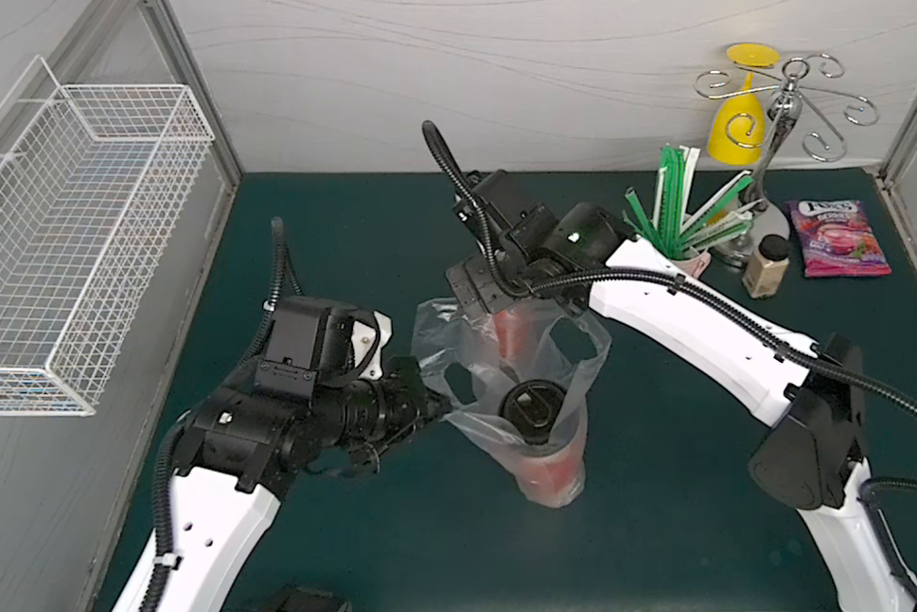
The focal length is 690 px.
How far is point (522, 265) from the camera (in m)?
0.623
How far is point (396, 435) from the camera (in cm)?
62.9
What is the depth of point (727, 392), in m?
0.564
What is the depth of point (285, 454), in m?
0.492
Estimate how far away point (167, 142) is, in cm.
72.0
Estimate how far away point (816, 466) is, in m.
0.508
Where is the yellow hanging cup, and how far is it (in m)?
(744, 112), 1.046 m
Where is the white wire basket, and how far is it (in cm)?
(21, 289), 69.4 cm
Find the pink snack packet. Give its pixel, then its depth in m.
(836, 239), 1.119 m
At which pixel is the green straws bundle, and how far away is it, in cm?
(677, 235), 103.2 cm
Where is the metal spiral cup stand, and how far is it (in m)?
(759, 218), 1.106 m
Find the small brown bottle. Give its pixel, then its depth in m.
(766, 269), 1.020 m
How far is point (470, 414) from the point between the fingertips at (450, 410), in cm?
2.5
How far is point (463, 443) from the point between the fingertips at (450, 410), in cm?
3.7
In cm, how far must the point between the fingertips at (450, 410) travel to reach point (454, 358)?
6.9
